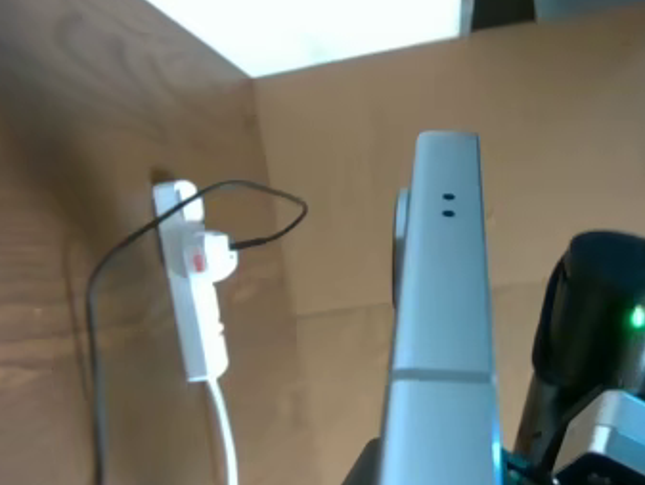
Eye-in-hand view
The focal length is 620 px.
<question>Could you estimate how far the spot at 228,307 is from the camera in inches? Roughly is fine.</question>
<answer>32 inches</answer>
<question>Could you estimate how far the spot at 311,415 is from the camera in inches? Roughly is fine.</question>
<answer>43 inches</answer>
<question>Could you estimate how far the spot at 515,290 is from the camera in inches? Roughly is fine.</question>
<answer>39 inches</answer>
<question>Could you estimate how far the spot at 596,123 is from the camera in inches? Roughly is fine.</question>
<answer>37 inches</answer>
<question>Could you estimate how far the spot at 519,100 is from the camera in inches? Roughly is fine.</question>
<answer>39 inches</answer>
